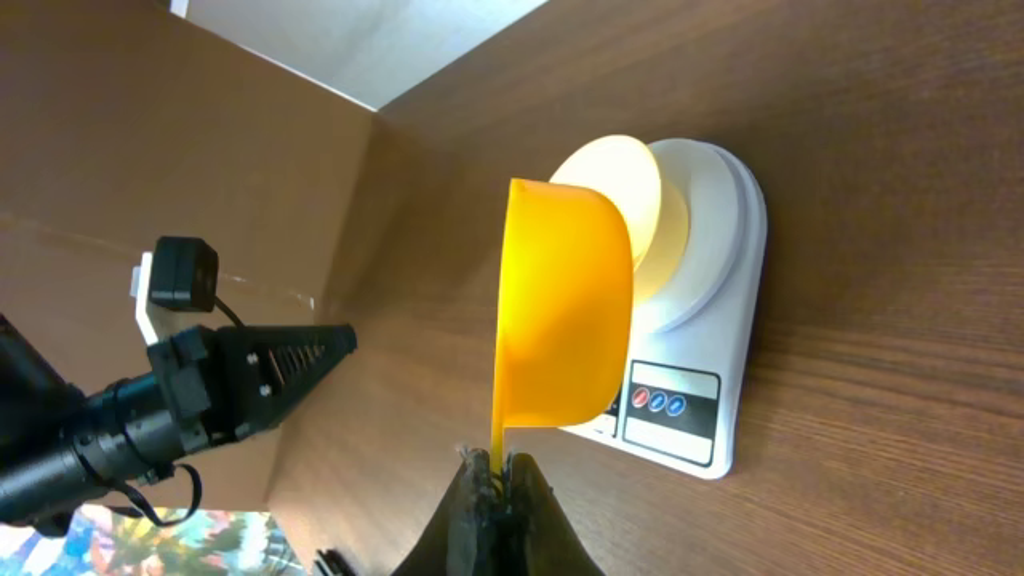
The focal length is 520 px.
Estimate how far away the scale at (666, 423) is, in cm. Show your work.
Real size ≈ 20.2 cm
Edges: (644, 457), (734, 158)
Size in pixels = √((734 − 644)² + (457 − 158)²) = 312 px
Distance from the camera = focal length × real size ÷ size in pixels = 520 × 20.2 ÷ 312 = 33.7 cm
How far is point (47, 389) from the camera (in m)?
0.279
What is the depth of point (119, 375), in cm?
85.0
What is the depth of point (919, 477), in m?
0.239
